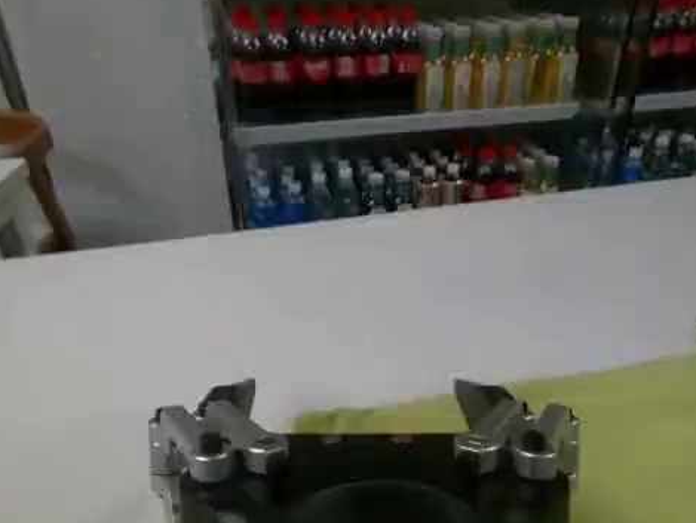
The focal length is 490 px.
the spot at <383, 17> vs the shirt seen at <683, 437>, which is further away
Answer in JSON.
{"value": "spot at <383, 17>"}

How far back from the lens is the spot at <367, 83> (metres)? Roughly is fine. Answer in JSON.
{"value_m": 1.2}

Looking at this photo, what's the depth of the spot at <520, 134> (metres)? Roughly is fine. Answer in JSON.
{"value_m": 1.5}

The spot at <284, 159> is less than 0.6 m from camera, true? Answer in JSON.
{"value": false}

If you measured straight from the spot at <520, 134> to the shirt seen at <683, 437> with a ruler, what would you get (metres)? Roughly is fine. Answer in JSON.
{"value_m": 1.4}

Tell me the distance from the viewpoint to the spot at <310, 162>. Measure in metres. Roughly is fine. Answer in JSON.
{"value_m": 1.3}

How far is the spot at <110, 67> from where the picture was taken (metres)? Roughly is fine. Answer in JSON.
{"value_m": 1.5}

